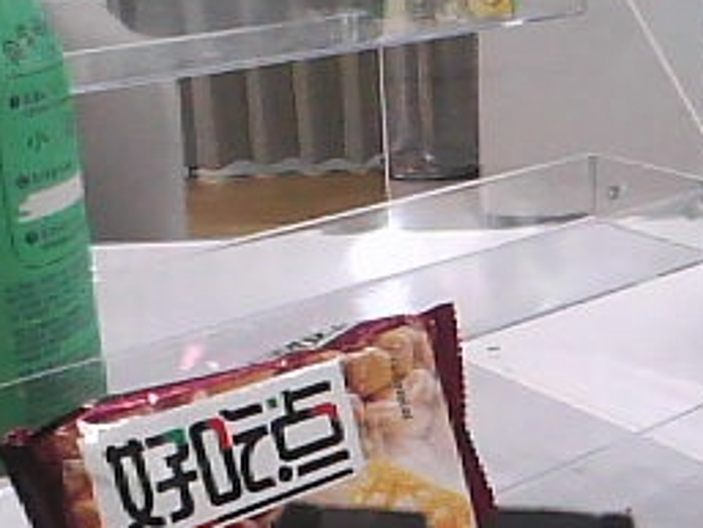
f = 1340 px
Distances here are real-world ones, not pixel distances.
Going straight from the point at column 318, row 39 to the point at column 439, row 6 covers 0.058 metres.
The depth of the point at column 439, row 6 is 0.524 metres.
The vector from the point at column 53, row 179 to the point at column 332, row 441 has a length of 0.105 metres.
